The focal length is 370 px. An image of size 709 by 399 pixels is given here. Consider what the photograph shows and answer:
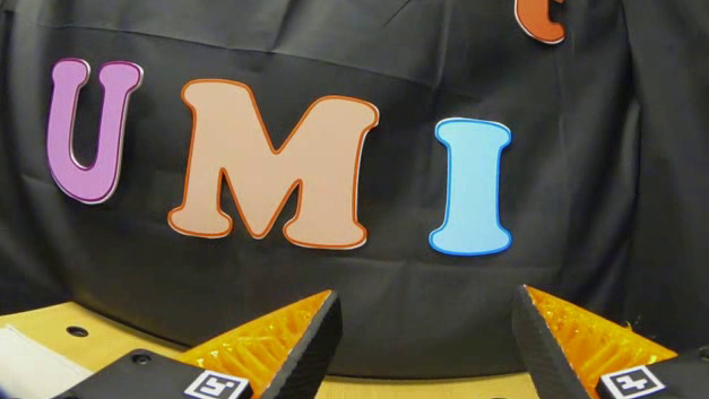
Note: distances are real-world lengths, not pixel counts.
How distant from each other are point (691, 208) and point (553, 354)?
3.066 ft

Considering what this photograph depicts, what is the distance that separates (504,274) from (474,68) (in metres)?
0.488

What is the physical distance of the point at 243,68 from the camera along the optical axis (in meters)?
0.585

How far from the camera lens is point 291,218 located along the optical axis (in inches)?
24.59

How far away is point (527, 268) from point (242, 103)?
0.657 meters

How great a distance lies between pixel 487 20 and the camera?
0.678m

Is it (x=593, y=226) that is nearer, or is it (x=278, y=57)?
(x=278, y=57)

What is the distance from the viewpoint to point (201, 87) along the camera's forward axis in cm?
57.3

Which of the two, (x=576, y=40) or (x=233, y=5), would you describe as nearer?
(x=233, y=5)

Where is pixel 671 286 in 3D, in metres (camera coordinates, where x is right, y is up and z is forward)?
(0.779, -0.310, 0.652)

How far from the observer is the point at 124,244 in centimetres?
62.8

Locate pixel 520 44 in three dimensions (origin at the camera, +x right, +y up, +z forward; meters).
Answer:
(0.378, 0.402, 0.703)

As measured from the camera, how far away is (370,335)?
66.2 cm

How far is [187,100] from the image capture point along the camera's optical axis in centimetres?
57.2

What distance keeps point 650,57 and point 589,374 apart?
117.1cm

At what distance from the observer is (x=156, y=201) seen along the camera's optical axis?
60.4cm

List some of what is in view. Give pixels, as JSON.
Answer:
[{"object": "trousers", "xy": [24, 362]}]
